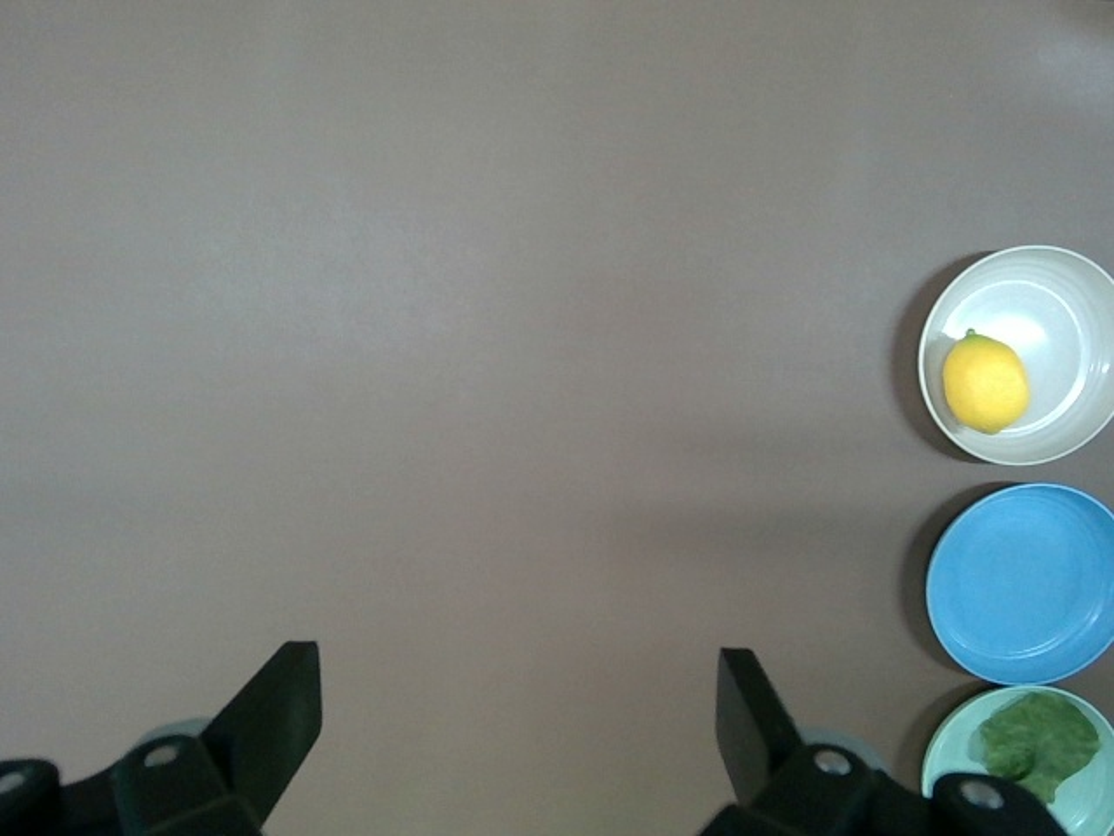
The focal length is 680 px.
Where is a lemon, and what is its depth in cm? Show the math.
Position in the image: (984, 370)
Edges: (966, 423), (1006, 344)
Span in the image = √((1006 - 966)² + (423 - 344)²) = 89 px
Physical span ≈ 7.6 cm
Distance = focal length · physical span / span in the image = 680 · 7.6 / 89 = 58.1 cm
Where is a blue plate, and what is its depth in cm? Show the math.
Position in the image: (1022, 565)
Edges: (1020, 485), (1020, 683)
Span in the image = 683 - 485 = 198 px
Physical span ≈ 19.4 cm
Distance = focal length · physical span / span in the image = 680 · 19.4 / 198 = 66.6 cm
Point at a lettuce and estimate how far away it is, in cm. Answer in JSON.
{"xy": [1038, 739], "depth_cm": 64.4}
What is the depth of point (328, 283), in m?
0.611
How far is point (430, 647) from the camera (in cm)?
65.1
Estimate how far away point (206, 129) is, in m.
0.594
